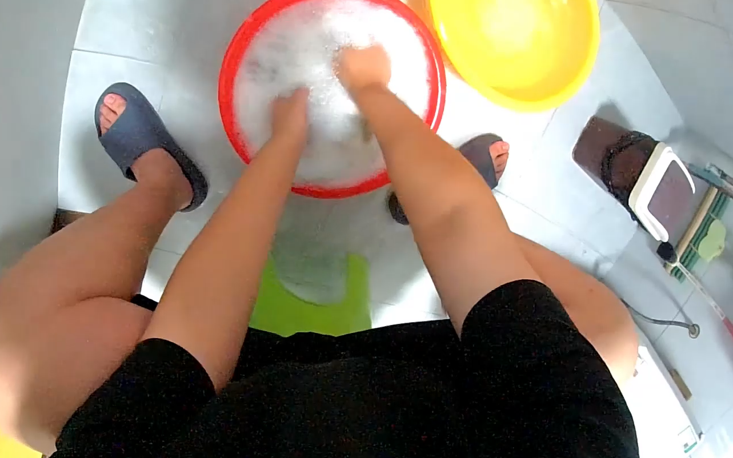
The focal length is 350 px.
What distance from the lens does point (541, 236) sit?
934 mm

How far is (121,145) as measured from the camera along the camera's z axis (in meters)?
0.498

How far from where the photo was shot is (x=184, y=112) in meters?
0.549

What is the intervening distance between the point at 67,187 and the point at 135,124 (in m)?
0.230

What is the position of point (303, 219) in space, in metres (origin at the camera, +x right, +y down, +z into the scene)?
(-0.134, -0.020, 0.741)

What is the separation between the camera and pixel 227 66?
0.457 metres

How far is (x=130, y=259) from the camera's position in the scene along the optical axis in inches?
12.72

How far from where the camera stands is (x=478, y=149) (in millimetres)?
720

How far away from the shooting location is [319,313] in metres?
0.613

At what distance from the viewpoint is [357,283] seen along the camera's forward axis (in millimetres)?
714

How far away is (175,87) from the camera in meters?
0.519

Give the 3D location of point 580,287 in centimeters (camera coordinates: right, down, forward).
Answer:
(27.3, 6.6, 38.1)

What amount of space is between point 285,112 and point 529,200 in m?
0.670

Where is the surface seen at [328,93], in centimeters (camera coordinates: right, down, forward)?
(-5.6, -21.7, 53.2)

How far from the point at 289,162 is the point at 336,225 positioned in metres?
0.354
